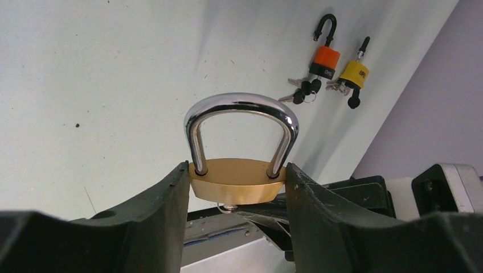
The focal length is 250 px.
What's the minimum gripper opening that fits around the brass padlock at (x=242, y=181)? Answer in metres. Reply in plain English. Measured across, the brass padlock at (x=242, y=181) comes to 0.049 metres.
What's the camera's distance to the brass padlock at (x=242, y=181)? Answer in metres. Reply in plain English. The brass padlock at (x=242, y=181) has a depth from the camera of 0.130 metres.
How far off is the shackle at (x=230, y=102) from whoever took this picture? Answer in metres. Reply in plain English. The distance from the camera to the shackle at (x=230, y=102) is 0.098 metres.
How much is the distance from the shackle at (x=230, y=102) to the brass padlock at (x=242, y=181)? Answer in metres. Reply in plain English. A string stretched from the shackle at (x=230, y=102) to the brass padlock at (x=242, y=181) would measure 0.050 metres.
